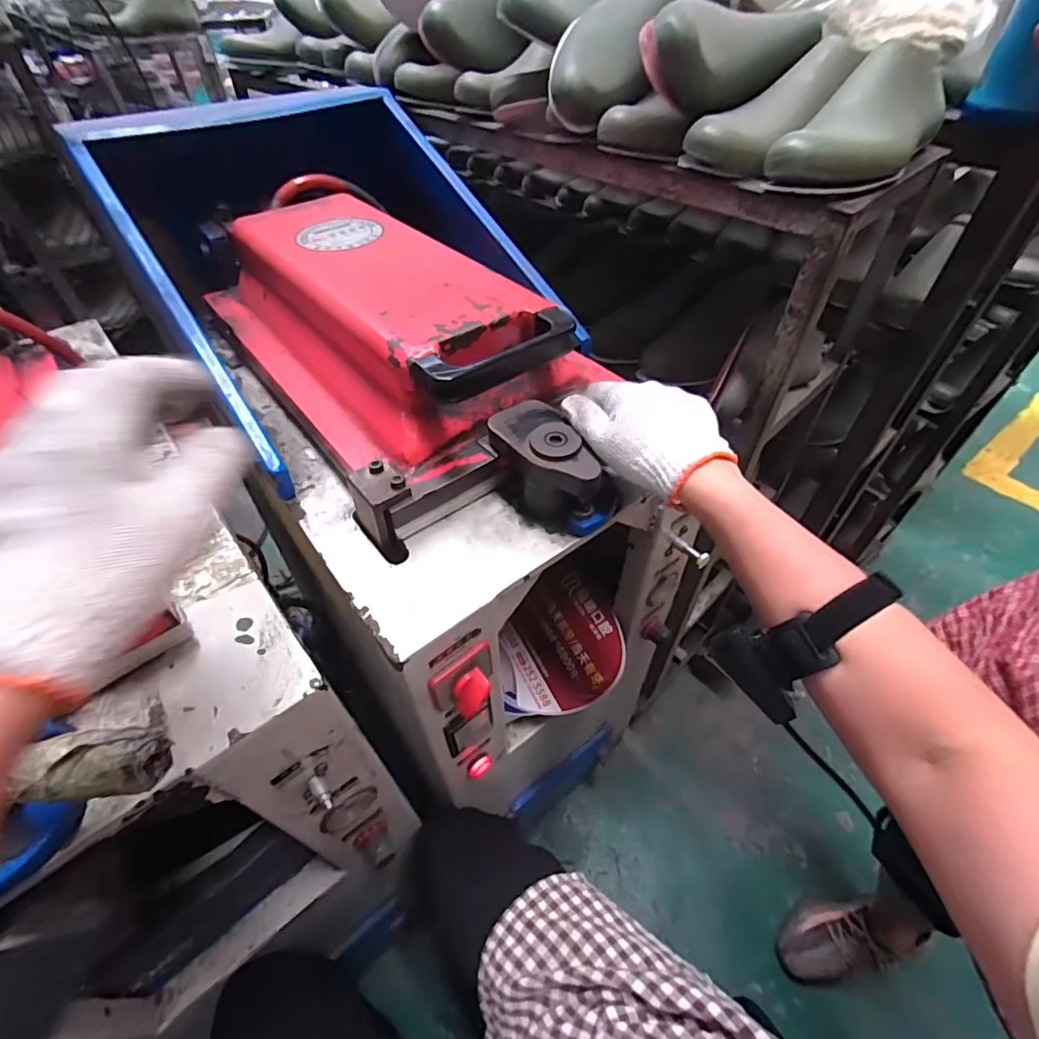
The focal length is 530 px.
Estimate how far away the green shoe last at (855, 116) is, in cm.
47.7
